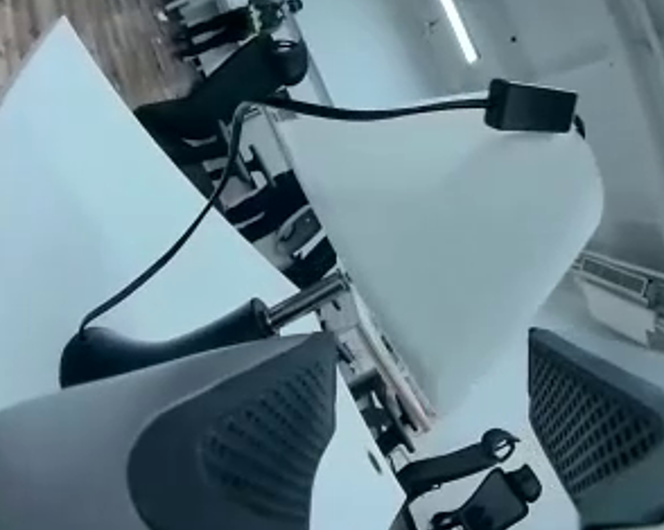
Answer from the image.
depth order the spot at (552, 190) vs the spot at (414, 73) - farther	the spot at (414, 73)
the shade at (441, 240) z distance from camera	0.6 feet
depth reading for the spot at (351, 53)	12.8 feet
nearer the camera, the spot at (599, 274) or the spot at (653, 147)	the spot at (653, 147)
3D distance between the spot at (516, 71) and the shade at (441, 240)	13.0 feet
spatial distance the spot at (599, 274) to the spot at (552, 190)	12.6 feet
